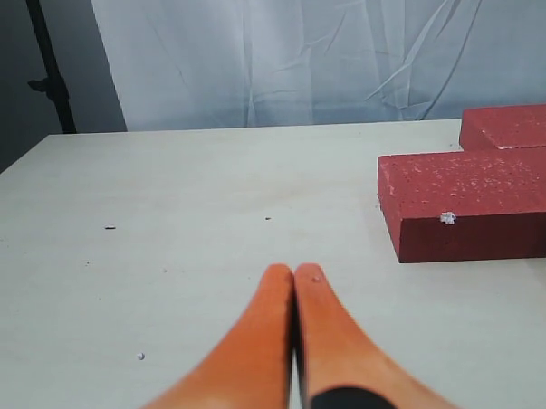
How close are the fingertips to the brick at (x=508, y=196), distance-wise (meters)? Answer in JSON.
Answer: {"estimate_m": 0.341}
